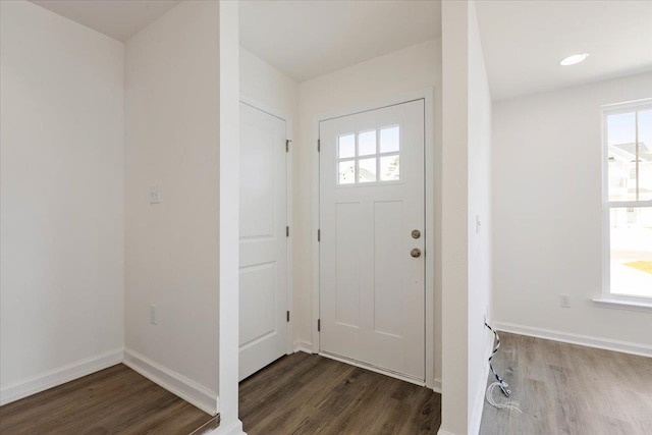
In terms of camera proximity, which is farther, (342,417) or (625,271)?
(625,271)

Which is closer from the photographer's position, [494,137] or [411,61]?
[411,61]

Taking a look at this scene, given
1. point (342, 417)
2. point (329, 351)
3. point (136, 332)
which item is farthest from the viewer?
point (329, 351)

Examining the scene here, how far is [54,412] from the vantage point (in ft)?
5.22

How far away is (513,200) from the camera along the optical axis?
10.3 ft

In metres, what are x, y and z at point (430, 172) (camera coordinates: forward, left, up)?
(2.11, -0.73, 0.32)

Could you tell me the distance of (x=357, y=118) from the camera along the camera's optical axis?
96.3 inches

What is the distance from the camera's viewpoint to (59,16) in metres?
1.89

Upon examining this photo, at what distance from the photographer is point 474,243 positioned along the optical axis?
1.69 meters

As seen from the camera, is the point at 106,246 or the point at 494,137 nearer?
the point at 106,246

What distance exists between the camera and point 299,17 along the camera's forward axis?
1898mm

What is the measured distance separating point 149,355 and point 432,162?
2.31m

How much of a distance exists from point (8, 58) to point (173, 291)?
1622 mm

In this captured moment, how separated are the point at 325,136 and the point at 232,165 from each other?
1.15 metres

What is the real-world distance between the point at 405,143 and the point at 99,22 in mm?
2221

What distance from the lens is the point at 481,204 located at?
6.98 feet

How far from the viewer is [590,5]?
5.62ft

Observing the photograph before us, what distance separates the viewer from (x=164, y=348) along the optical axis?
6.15ft

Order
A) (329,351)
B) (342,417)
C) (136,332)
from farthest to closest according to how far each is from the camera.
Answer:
(329,351) > (136,332) > (342,417)

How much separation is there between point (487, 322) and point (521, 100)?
2.28 m

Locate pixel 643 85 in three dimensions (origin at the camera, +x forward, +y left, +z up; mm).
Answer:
(2594, -2747, 1146)

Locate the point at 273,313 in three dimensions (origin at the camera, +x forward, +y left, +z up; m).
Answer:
(2.48, 0.43, -0.79)

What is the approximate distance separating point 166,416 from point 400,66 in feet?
8.81
